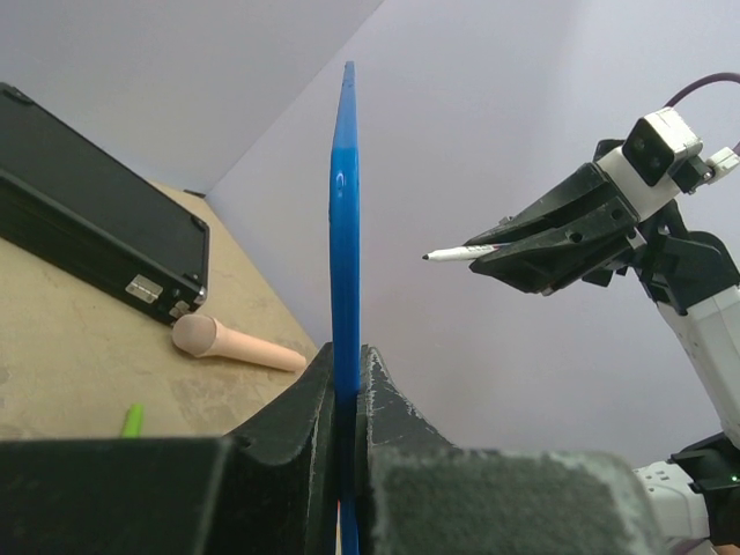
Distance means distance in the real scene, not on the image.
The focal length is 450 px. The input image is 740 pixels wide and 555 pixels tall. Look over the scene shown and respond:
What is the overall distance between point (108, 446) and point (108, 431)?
40.5 cm

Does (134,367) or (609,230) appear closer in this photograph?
(609,230)

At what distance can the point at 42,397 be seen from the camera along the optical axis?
1.145 feet

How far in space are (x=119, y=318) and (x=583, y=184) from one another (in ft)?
1.55

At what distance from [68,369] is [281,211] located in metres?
0.60

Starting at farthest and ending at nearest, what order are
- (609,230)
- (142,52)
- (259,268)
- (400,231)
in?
(259,268)
(400,231)
(142,52)
(609,230)

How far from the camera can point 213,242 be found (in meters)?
0.82

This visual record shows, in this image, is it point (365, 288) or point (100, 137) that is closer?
point (100, 137)

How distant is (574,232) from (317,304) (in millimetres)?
626

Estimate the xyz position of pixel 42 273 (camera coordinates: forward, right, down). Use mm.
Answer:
(441, -332, -8)

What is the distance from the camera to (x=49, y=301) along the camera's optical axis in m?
0.42

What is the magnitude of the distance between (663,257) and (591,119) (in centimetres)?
46.5

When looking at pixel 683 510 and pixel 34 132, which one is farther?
pixel 34 132

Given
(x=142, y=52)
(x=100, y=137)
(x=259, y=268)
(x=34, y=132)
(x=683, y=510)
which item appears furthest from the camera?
(x=259, y=268)

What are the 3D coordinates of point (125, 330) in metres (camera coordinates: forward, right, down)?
(0.476, -0.268, 0.052)

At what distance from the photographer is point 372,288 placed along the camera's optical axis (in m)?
0.86

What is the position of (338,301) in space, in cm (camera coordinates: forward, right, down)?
(9.7, -0.8, 0.4)

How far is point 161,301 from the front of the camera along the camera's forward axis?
513 millimetres

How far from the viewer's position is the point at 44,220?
1.425ft

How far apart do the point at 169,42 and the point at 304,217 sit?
37.8cm

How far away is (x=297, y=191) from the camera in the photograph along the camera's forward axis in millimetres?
927

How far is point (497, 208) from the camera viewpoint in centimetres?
80.8

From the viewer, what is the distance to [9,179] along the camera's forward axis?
41.1cm
